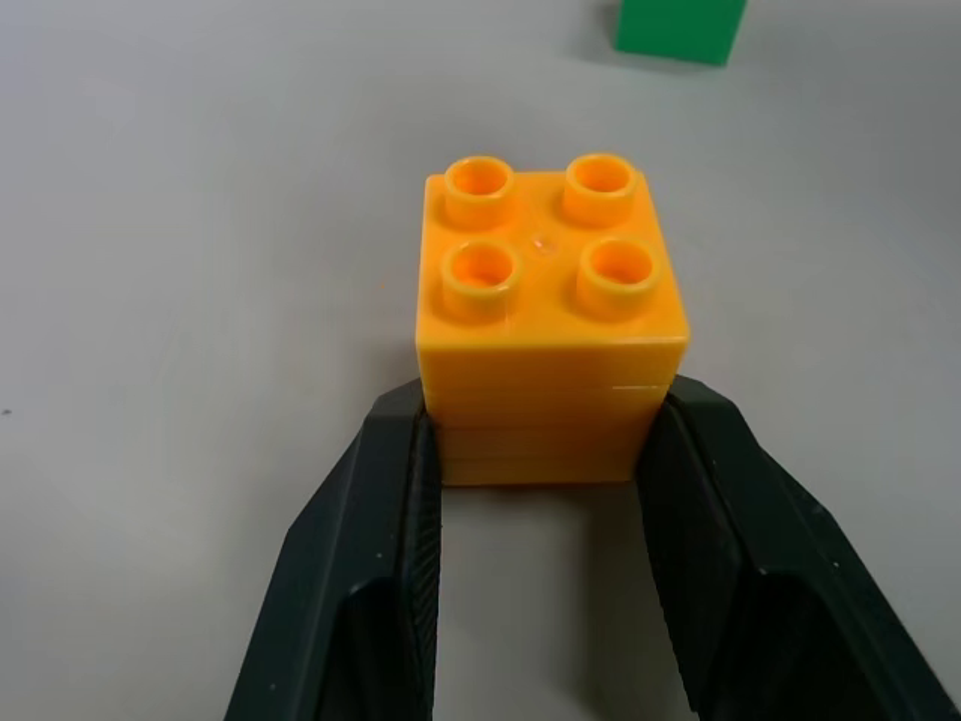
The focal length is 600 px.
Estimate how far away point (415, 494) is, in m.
0.068
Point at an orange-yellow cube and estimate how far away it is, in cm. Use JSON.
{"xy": [548, 322], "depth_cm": 7.1}
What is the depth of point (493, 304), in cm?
7.0
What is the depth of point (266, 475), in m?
0.098
